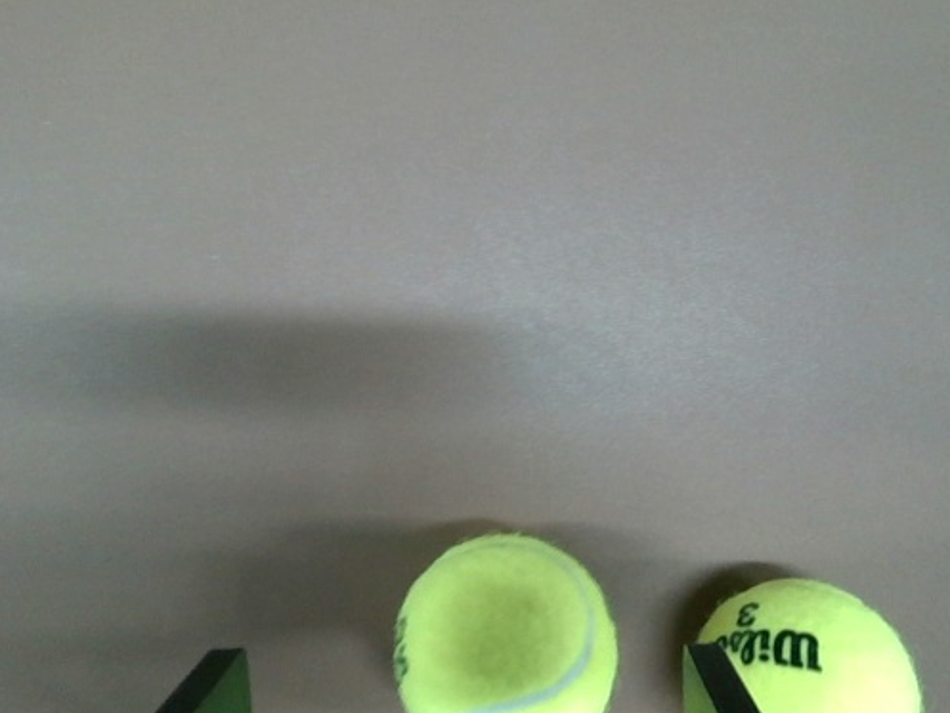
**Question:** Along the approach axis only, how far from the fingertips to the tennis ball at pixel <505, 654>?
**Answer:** About 3cm

